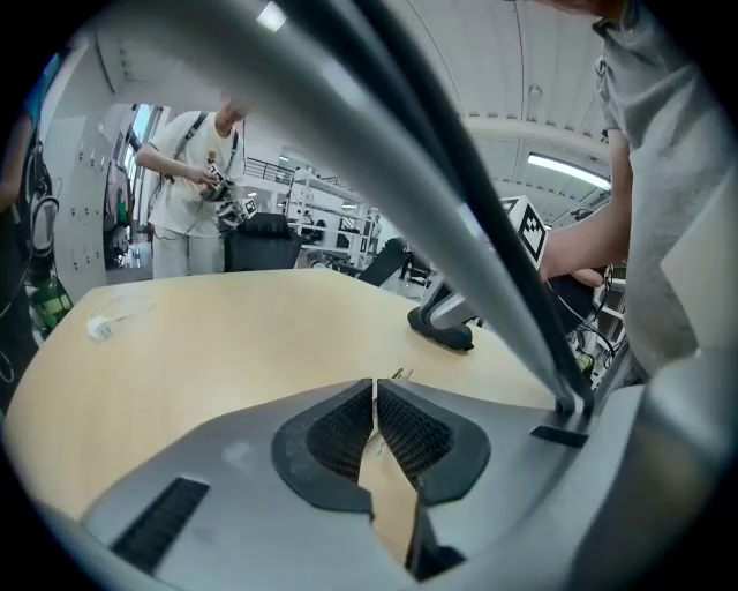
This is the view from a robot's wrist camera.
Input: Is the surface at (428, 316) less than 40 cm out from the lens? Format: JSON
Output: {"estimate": true}
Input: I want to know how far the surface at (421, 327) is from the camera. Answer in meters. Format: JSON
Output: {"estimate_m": 0.41}
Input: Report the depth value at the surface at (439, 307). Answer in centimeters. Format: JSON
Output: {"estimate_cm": 19}
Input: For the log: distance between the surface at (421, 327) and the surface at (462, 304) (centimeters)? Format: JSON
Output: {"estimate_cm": 25}
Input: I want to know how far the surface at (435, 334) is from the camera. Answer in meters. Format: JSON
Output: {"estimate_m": 0.39}
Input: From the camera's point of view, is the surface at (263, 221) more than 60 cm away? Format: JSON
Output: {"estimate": true}
